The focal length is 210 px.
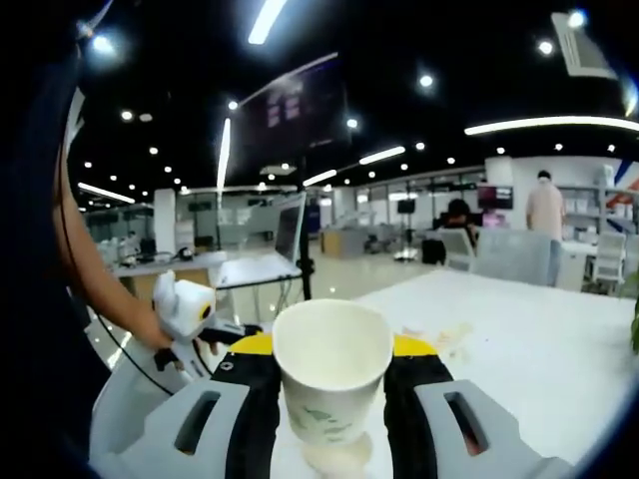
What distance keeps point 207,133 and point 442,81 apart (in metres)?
3.991

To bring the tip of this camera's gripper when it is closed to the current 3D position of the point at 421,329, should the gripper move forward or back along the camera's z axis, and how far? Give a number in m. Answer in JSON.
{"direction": "forward", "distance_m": 0.259}

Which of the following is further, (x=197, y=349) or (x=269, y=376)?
(x=197, y=349)

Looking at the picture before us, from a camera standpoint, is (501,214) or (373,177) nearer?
(501,214)

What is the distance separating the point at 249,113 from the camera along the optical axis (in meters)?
0.707

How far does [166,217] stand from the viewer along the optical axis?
17.686 ft

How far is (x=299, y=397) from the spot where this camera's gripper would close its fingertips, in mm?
58

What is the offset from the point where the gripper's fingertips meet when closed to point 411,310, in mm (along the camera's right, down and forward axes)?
(267, 174, 522)

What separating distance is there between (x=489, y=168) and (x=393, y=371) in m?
5.609

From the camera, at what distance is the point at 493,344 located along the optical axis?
365 millimetres

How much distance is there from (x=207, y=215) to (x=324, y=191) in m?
3.914

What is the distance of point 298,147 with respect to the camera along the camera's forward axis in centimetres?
61.4

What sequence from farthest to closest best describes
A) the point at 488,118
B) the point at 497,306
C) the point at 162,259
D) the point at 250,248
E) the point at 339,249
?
1. the point at 250,248
2. the point at 339,249
3. the point at 488,118
4. the point at 162,259
5. the point at 497,306

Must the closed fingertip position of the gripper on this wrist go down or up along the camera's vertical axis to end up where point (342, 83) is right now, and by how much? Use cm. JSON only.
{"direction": "up", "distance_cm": 53.0}

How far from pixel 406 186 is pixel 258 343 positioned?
633.4 centimetres

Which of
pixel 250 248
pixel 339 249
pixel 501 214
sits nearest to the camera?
pixel 501 214

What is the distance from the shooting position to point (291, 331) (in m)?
0.095

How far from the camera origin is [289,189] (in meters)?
6.065

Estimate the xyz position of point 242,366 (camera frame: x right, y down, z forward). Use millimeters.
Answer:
(-36, 52, 72)

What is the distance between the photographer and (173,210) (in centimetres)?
562.7

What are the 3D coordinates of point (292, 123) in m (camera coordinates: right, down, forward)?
(-0.122, -0.392, 0.609)

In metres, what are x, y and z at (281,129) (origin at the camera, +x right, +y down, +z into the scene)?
(-0.164, -0.387, 0.635)

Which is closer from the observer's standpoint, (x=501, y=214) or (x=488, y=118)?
(x=501, y=214)

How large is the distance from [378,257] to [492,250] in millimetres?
4677

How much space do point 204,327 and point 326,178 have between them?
19.879ft

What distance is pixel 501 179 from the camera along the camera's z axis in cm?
353.0

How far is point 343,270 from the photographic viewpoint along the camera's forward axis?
14.786ft
